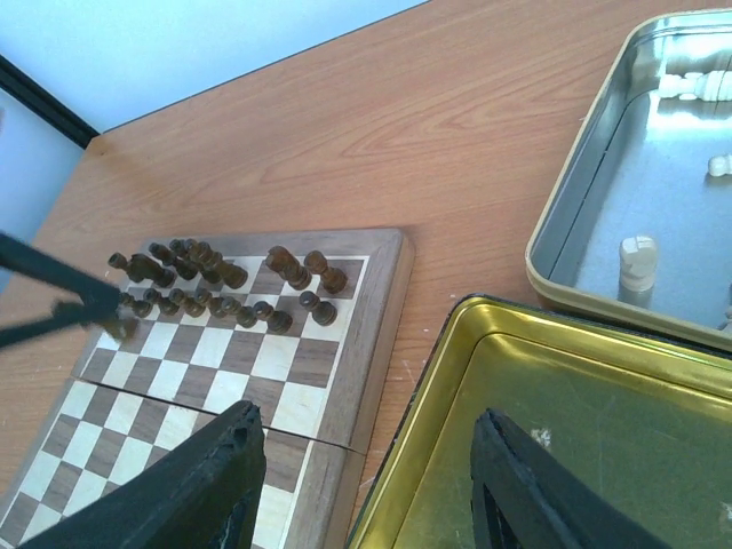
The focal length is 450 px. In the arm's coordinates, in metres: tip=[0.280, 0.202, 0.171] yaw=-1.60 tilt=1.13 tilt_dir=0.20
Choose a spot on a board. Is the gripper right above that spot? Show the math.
Board: pixel (297, 367)
Spot straight below the gripper: (518, 505)
Gap right in the image: about -0.116 m
Gap up in the image: about 0.081 m
Image right, in the arm's axes = (cos(yaw), sin(yaw)) = (cos(-1.60), sin(-1.60)) = (-0.029, -1.000)
Image up, in the arm's axes = (-sin(yaw), cos(yaw)) = (1.000, -0.029)
Move = gap right * image right + gap up * image up = -0.116 * (-0.029, -1.000) + 0.081 * (1.000, -0.029) = (0.084, 0.114) m
Target = tip + move = (0.280, 0.202) + (0.084, 0.114) = (0.364, 0.316) m
Distance to move = sqrt(0.084^2 + 0.114^2) = 0.142 m
Lined up (within 0.02 m)? 0.142 >= 0.02, so no
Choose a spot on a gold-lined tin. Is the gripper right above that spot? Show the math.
Gold-lined tin: pixel (573, 436)
Spot straight below the gripper: (518, 505)
Gap right in the image: about 0.032 m
Gap up in the image: about 0.029 m
Image right, in the arm's axes = (cos(yaw), sin(yaw)) = (cos(-1.60), sin(-1.60)) = (-0.029, -1.000)
Image up, in the arm's axes = (-sin(yaw), cos(yaw)) = (1.000, -0.029)
Move = gap right * image right + gap up * image up = 0.032 * (-0.029, -1.000) + 0.029 * (1.000, -0.029) = (0.028, -0.033) m
Target = tip + move = (0.280, 0.202) + (0.028, -0.033) = (0.308, 0.169) m
Distance to move = sqrt(0.028^2 + (-0.033)^2) = 0.043 m
Lined up (within 0.02 m)? 0.043 >= 0.02, so no
